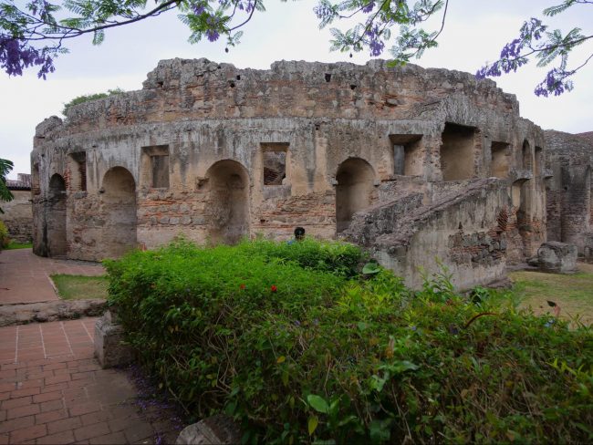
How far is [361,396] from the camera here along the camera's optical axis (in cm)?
196

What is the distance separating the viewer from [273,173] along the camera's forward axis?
1566 cm

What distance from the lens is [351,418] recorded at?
5.99ft

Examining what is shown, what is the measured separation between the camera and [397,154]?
1864 cm

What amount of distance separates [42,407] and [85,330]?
257cm

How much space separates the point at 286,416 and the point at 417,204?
709 cm

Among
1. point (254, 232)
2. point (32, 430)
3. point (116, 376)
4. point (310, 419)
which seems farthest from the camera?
point (254, 232)

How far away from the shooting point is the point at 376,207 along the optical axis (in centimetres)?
787

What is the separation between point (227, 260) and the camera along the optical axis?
14.4ft

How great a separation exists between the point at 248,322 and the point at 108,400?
2115 mm

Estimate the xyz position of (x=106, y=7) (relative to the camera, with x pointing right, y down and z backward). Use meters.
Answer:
(-1.62, -1.82, -3.42)

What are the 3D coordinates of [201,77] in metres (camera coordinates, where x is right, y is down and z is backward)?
(-2.98, -4.51, -12.59)

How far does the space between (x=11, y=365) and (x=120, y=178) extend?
1013 cm

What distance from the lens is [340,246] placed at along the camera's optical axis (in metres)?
5.52

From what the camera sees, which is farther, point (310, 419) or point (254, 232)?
point (254, 232)

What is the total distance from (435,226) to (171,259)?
4.61m

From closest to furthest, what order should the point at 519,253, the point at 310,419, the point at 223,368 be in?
the point at 310,419 < the point at 223,368 < the point at 519,253

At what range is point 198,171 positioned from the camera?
1218cm

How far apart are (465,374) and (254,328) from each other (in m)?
1.29

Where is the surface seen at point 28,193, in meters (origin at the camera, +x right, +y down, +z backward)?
(-17.14, -1.84, -25.81)

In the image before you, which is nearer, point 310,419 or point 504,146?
point 310,419

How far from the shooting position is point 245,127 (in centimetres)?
1198

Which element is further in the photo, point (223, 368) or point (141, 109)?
point (141, 109)
